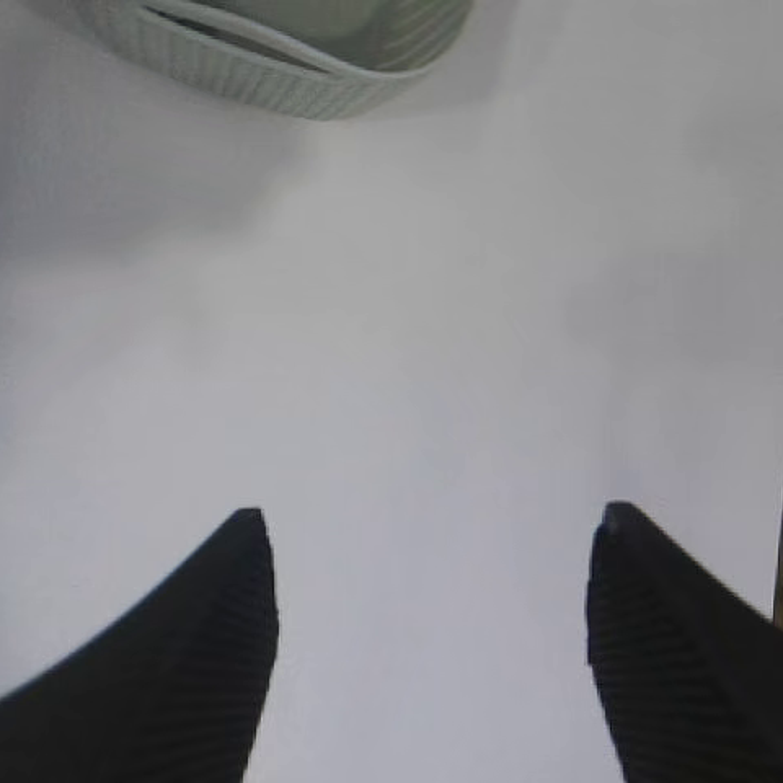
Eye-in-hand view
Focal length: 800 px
The gripper's remaining advance to be level with the basket located at (289, 57) is 20 centimeters.
